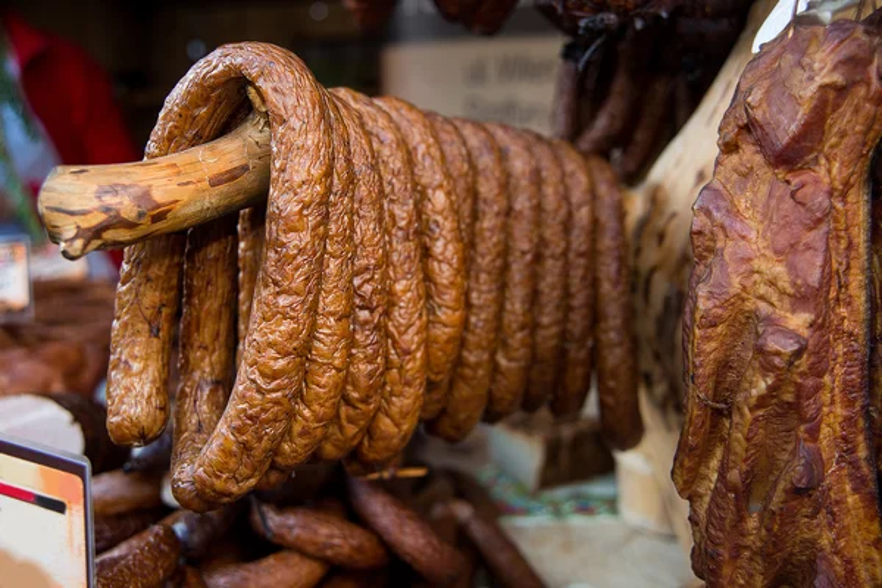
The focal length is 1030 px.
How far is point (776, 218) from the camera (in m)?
0.64
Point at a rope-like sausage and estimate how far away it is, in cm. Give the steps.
Position in the image: (374, 285)
Edge pixels: (118, 321), (621, 246)
Size in the image = sqrt((621 - 118)^2 + (321 - 246)^2) = 509 px
Physical size ≈ 35.5 cm
Depth = focal length * physical size / size in the image = 1030 * 35.5 / 509 = 71.8 cm
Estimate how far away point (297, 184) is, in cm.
63.3
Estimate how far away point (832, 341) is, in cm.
63.5
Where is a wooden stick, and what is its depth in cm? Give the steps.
Position in the image: (156, 193)
Edge pixels: (44, 222), (268, 160)
Size in the image = sqrt((268 - 44)^2 + (222 - 160)^2) = 232 px
Physical size ≈ 14.2 cm
Depth = focal length * physical size / size in the image = 1030 * 14.2 / 232 = 63.0 cm
